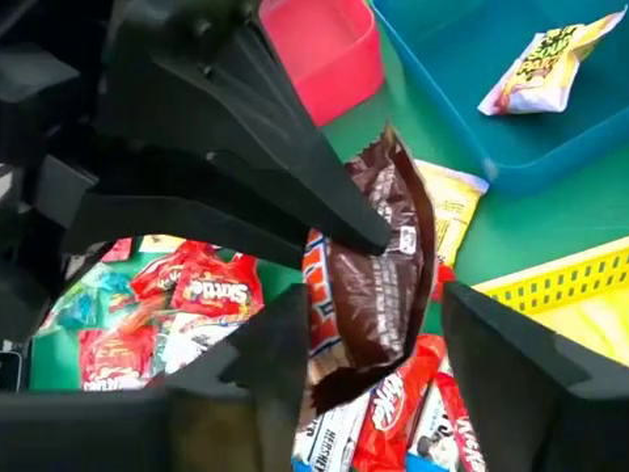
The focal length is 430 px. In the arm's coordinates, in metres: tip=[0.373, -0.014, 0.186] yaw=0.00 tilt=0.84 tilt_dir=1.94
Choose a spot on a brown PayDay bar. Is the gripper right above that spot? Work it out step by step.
Brown PayDay bar: pixel (368, 289)
Spot straight below the gripper: (372, 308)
Offset right in the image ≈ 0.001 m
Offset up in the image ≈ 0.003 m
Image right, in the arm's axes = (cos(yaw), sin(yaw)) = (cos(0.00), sin(0.00)) = (1.000, 0.000)
Image up, in the arm's axes = (-sin(yaw), cos(yaw)) = (0.000, 1.000)
Move = offset right * image right + offset up * image up = 0.001 * (1.000, 0.000) + 0.003 * (0.000, 1.000) = (0.001, 0.003) m
New position = tip + move = (0.373, -0.014) + (0.001, 0.003) = (0.374, -0.011) m
Distance to move = sqrt(0.001^2 + 0.003^2) = 0.003 m
Lined up (within 0.02 m)? 0.003 < 0.02, so yes
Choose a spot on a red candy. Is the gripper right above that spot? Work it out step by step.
Red candy: pixel (399, 392)
Spot straight below the gripper: (372, 308)
Offset right in the image ≈ -0.035 m (measured parallel to the ground, though from here the point appears right of the landing spot)
Offset up in the image ≈ -0.010 m
Image right, in the arm's axes = (cos(yaw), sin(yaw)) = (cos(0.00), sin(0.00)) = (1.000, 0.000)
Image up, in the arm's axes = (-sin(yaw), cos(yaw)) = (0.000, 1.000)
Move = offset right * image right + offset up * image up = -0.035 * (1.000, 0.000) + (-0.010) * (0.000, 1.000) = (-0.035, -0.010) m
New position = tip + move = (0.373, -0.014) + (-0.035, -0.010) = (0.338, -0.024) m
Distance to move = sqrt((-0.035)^2 + (-0.010)^2) = 0.036 m
Lined up (within 0.02 m)? 0.036 >= 0.02, so no
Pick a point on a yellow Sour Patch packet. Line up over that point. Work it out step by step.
Yellow Sour Patch packet: pixel (532, 89)
Spot straight below the gripper: (372, 308)
Offset right in the image ≈ 0.070 m
Offset up in the image ≈ 0.168 m
Image right, in the arm's axes = (cos(yaw), sin(yaw)) = (cos(0.00), sin(0.00)) = (1.000, 0.000)
Image up, in the arm's axes = (-sin(yaw), cos(yaw)) = (0.000, 1.000)
Move = offset right * image right + offset up * image up = 0.070 * (1.000, 0.000) + 0.168 * (0.000, 1.000) = (0.070, 0.168) m
New position = tip + move = (0.373, -0.014) + (0.070, 0.168) = (0.443, 0.154) m
Distance to move = sqrt(0.070^2 + 0.168^2) = 0.182 m
Lined up to begin with (within 0.02 m)? 0.182 >= 0.02, so no
